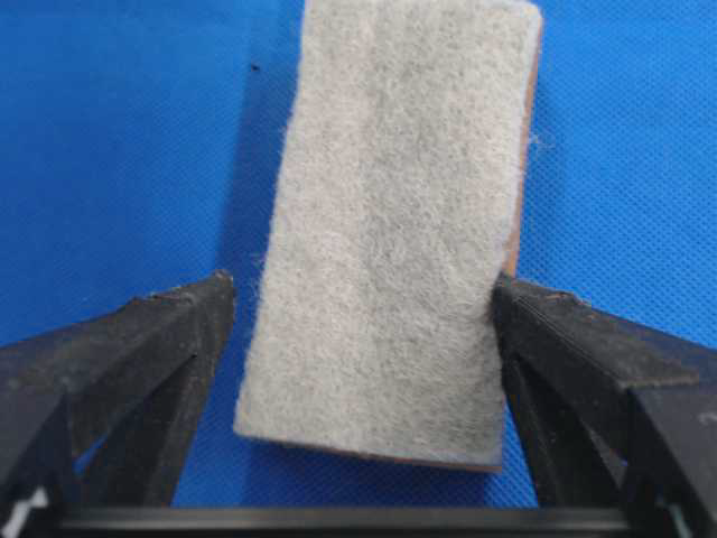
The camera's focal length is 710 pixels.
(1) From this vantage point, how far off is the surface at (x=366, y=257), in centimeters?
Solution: 15.1 cm
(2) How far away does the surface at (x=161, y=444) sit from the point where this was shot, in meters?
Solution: 0.130 m
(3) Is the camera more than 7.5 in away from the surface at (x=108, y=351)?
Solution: no
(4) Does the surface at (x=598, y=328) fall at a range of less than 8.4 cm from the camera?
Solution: no
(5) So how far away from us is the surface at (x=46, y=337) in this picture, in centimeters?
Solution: 11.5 cm
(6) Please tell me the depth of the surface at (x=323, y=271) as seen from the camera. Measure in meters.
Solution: 0.152 m
